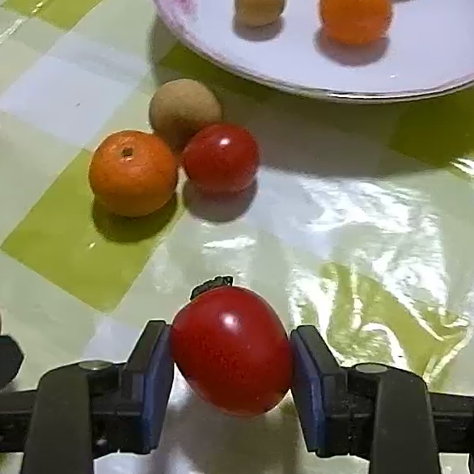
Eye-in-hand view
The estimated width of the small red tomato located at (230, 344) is 26 mm.
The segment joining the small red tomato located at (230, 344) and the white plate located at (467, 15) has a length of 215 mm.
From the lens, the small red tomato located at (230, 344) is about 132 mm away.
